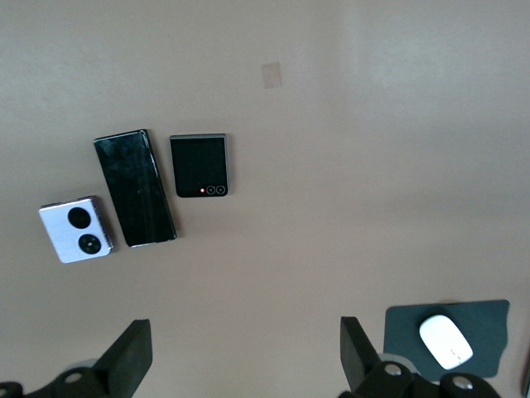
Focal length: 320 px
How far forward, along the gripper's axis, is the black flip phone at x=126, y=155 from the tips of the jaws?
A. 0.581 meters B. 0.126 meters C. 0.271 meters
C
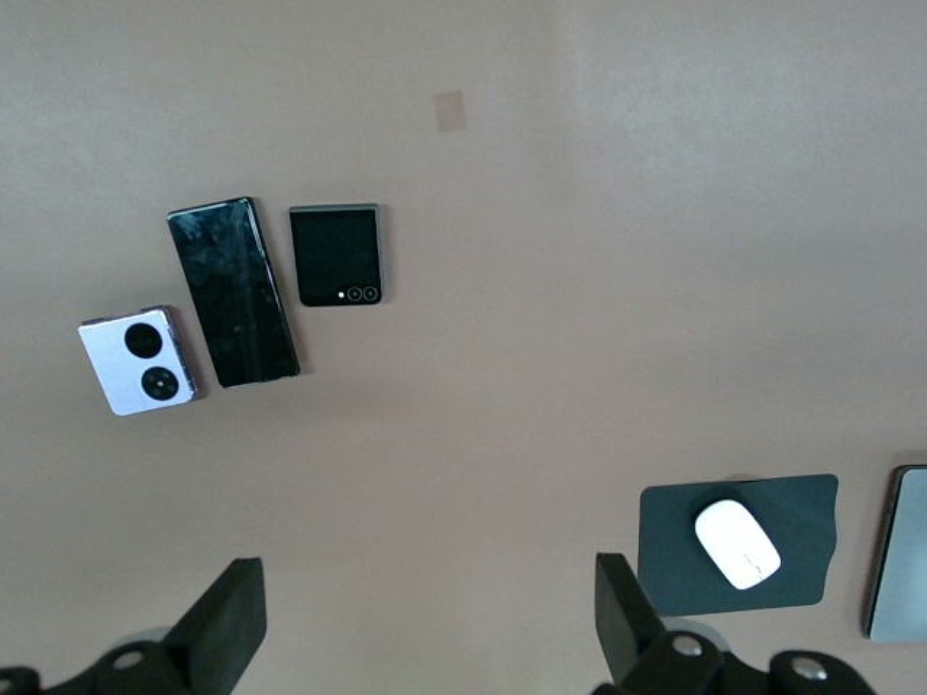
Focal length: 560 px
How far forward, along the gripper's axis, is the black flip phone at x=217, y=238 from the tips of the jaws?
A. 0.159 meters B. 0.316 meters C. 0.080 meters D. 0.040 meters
B
